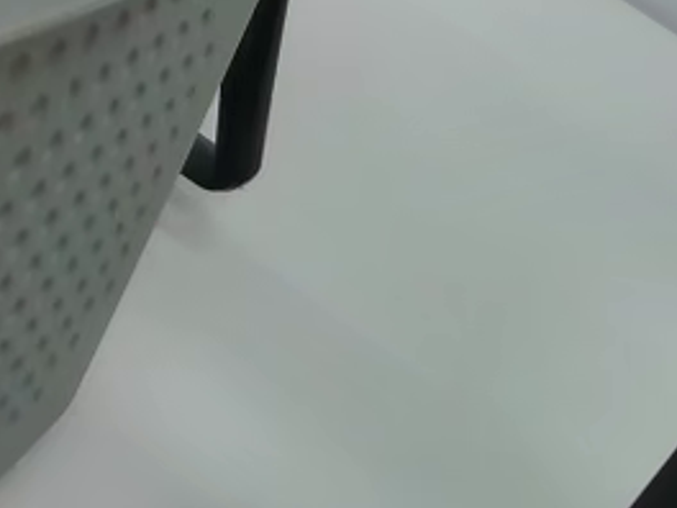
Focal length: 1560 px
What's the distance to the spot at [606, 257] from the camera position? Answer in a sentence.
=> I'd estimate 58.8 cm.
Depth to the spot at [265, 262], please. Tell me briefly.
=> Roughly 48.3 cm from the viewpoint.
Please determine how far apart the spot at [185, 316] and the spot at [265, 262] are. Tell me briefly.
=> Roughly 4.7 cm in a straight line.
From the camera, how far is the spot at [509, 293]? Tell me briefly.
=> Roughly 53.4 cm.
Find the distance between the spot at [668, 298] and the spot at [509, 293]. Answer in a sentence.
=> That's roughly 8.1 cm.
